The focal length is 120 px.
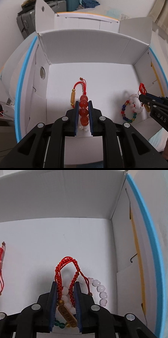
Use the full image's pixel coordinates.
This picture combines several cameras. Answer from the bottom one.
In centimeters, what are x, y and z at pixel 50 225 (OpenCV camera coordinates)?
(-6.7, -5.7, 22.1)

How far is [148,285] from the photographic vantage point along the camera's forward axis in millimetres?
95

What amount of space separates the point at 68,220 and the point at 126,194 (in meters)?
0.130

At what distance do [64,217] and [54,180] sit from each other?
0.307 feet

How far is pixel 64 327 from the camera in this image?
0.159m

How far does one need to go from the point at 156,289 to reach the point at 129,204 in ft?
0.360

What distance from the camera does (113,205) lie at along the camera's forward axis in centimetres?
19.5

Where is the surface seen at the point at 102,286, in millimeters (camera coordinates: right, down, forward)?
(31, 54, 184)

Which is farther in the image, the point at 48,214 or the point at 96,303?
the point at 48,214

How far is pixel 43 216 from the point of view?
0.220 metres

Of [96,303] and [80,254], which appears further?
[80,254]

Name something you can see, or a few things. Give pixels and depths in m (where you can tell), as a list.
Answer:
- white bead bracelet [98,287]
- gold tag [67,316]: 0.149 m
- box [44,197]: 0.174 m

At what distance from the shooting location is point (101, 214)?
0.224m

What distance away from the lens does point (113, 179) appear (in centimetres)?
14.4

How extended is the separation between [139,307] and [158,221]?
9.58 inches

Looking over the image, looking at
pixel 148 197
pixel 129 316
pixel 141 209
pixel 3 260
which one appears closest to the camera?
pixel 129 316

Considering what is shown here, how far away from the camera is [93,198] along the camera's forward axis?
182 mm

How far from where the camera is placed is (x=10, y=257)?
193 mm
